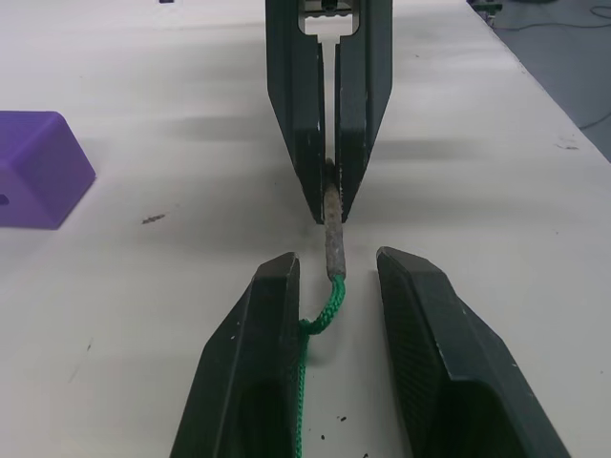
Question: What is the depth value of the point at (504, 345)?
Answer: 0.063 m

Question: How far away from the viewer does the point at (153, 179) sit?
Answer: 0.146 m

Question: Camera-to-point at (393, 392) range?
Answer: 0.085 m

Question: How much more distant from the viewpoint is the point at (149, 150) than the point at (287, 25)?
Answer: 0.057 m

Question: How far away from the viewer does the point at (289, 14) sit?
Answer: 0.102 m

